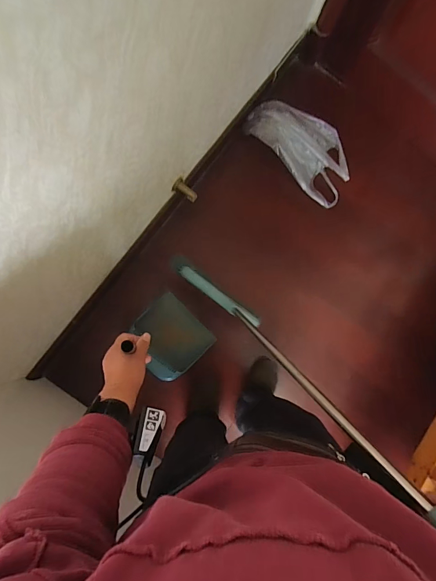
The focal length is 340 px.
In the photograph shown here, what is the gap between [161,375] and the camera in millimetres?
1041

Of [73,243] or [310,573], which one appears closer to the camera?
[310,573]

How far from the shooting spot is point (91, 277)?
947mm

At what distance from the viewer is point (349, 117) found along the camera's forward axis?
1.39 meters

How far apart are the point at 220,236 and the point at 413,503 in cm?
98.0

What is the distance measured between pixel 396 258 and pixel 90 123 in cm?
140.2

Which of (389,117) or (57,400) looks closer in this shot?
(57,400)

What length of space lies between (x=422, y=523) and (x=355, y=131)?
4.834 ft

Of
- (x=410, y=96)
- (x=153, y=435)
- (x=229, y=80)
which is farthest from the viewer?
(x=410, y=96)

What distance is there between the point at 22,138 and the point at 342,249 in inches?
42.73

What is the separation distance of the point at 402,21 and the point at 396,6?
0.05 meters

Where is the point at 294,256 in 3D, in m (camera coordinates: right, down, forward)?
(0.281, -0.124, 1.258)

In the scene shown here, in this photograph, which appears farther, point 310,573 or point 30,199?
point 30,199

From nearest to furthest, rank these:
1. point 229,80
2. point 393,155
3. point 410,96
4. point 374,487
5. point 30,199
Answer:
point 374,487 < point 30,199 < point 229,80 < point 410,96 < point 393,155

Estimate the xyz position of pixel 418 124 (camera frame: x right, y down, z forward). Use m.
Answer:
(0.750, -0.618, 1.284)

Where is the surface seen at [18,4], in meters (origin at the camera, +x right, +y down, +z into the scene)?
(-0.183, -0.262, 0.315)

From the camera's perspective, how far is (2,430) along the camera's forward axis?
2.484 feet

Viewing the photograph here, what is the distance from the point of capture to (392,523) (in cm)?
25.4

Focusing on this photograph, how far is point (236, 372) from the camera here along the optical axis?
115.7cm

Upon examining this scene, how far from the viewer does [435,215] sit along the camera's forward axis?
54.16 inches

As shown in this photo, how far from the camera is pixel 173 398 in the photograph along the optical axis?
43.75 inches

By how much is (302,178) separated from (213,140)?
1.163 feet

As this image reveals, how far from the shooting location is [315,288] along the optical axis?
1256 mm
